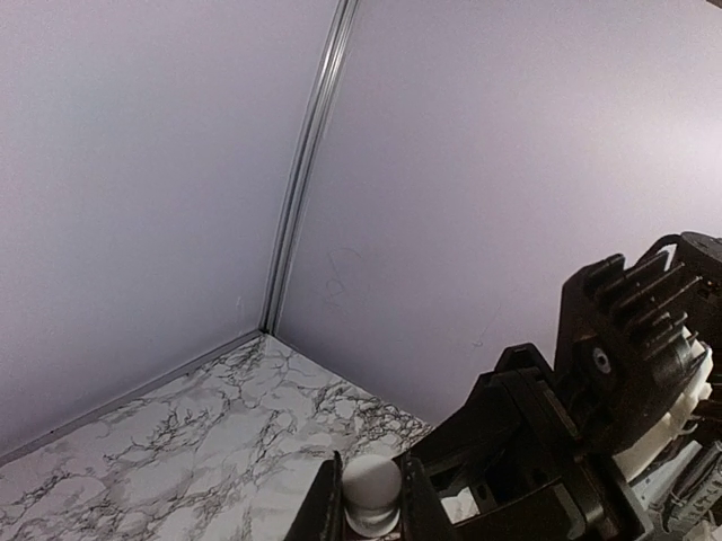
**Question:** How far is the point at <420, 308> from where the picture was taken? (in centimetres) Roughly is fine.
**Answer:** around 72 centimetres

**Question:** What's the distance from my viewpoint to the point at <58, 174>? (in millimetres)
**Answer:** around 339 millimetres

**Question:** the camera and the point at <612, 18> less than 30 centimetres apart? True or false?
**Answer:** false

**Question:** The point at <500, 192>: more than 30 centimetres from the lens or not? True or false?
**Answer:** true

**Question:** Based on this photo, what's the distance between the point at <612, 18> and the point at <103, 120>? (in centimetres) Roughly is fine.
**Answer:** around 77 centimetres

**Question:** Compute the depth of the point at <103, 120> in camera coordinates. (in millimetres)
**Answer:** around 364 millimetres

